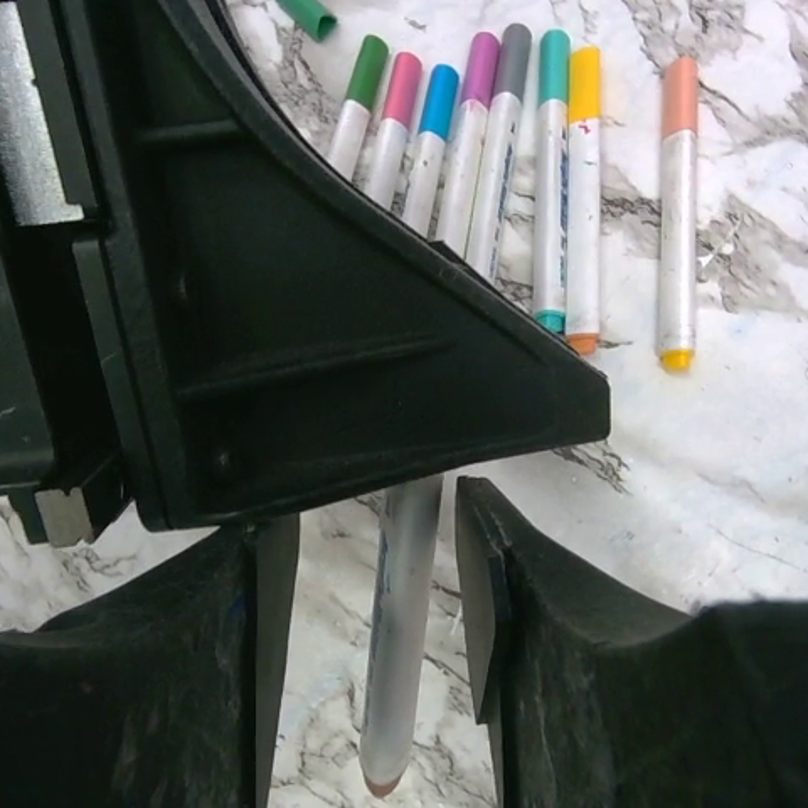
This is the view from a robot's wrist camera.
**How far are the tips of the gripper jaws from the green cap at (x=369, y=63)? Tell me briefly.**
20.7 centimetres in a straight line.

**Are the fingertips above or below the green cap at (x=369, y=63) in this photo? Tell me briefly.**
In the photo, the fingertips are below the green cap at (x=369, y=63).

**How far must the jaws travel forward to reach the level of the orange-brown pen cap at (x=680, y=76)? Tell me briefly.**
Roughly 18.0 centimetres.

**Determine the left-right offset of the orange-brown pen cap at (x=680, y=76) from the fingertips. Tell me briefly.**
11.6 centimetres right.

